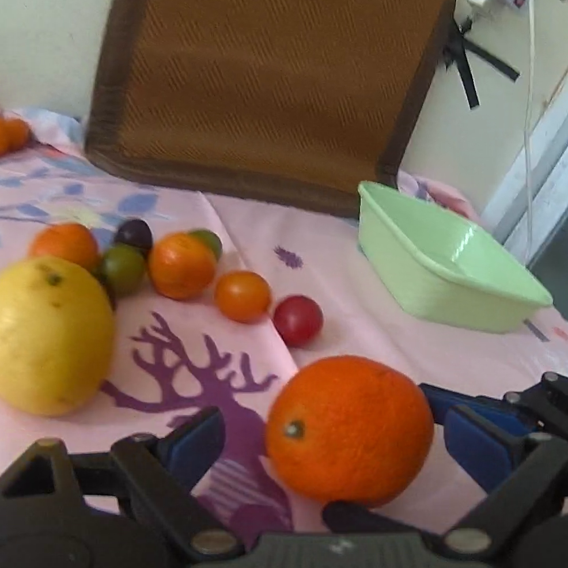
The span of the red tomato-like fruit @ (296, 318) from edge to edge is 0.028 meters.
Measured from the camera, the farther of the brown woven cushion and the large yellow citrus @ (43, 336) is the brown woven cushion.
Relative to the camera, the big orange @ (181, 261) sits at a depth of 0.221 meters.
